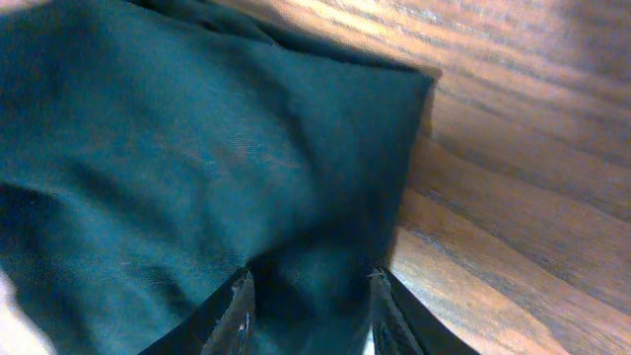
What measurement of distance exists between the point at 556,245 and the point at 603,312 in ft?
0.079

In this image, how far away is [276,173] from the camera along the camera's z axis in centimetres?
11.7

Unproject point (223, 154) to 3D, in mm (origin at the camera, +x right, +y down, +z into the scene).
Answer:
(-34, -8, 122)

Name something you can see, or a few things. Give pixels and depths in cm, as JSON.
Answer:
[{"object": "black shirt", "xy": [197, 148], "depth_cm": 12.5}]

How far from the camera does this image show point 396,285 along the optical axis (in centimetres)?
8.3

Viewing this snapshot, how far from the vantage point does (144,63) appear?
0.407ft

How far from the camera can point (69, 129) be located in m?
0.133

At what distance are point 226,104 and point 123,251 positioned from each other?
7.7cm

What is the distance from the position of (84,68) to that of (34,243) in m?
0.078

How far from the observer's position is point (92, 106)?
131 millimetres

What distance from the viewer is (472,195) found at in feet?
0.359

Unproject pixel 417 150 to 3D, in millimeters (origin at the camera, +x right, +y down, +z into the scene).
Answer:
(37, -9, 114)

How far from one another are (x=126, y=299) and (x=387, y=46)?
0.482 feet

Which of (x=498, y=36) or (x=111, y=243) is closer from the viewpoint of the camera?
(x=498, y=36)

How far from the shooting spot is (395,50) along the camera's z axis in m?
0.115

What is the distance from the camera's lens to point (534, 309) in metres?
0.105

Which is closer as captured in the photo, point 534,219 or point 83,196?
point 534,219
